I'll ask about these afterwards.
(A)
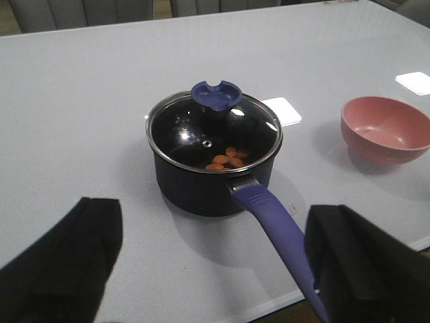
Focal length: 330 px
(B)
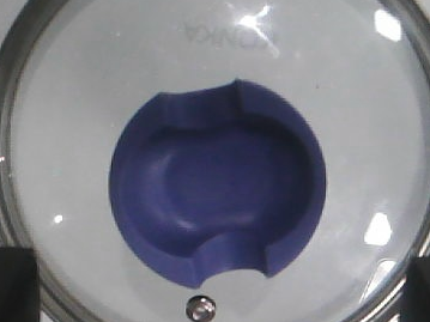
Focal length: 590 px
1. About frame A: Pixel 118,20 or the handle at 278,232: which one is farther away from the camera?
Pixel 118,20
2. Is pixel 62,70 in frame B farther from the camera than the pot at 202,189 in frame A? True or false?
False
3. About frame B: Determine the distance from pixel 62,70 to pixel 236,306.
11.2 centimeters
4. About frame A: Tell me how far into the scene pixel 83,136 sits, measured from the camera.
53.3 centimeters
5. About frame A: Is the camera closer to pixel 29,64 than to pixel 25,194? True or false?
False
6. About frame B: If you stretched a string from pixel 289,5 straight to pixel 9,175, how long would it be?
12.3 centimeters
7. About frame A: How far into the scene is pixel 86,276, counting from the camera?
7.8 centimeters
